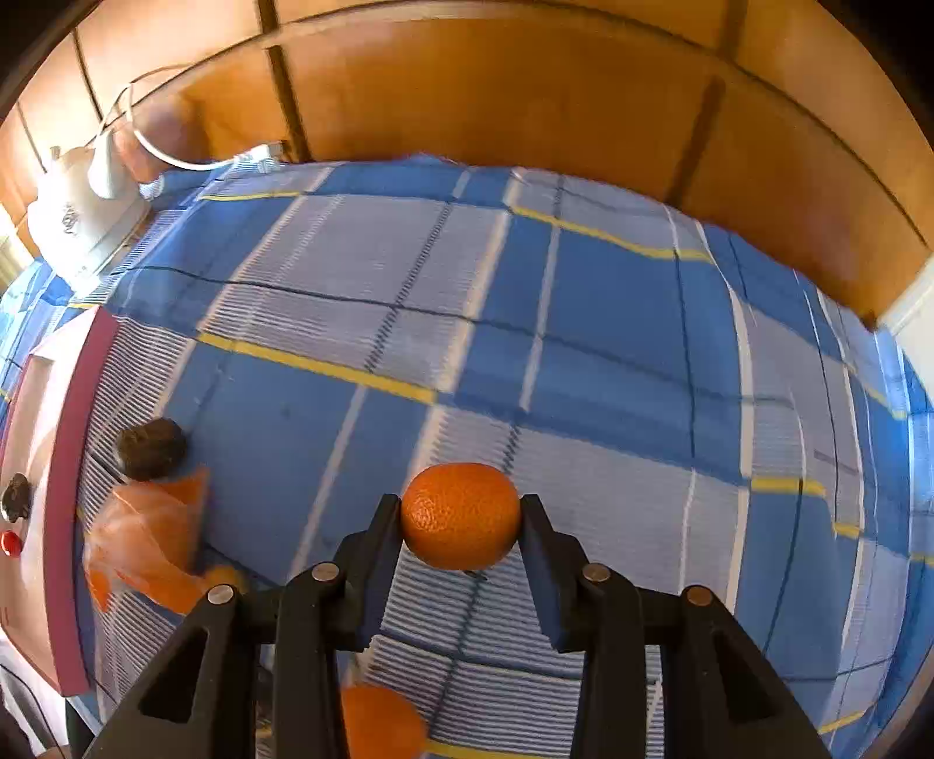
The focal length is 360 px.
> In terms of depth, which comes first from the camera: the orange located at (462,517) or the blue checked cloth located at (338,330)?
the orange
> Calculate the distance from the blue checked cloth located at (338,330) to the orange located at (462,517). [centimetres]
13.2 cm
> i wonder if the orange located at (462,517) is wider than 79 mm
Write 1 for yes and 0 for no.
0
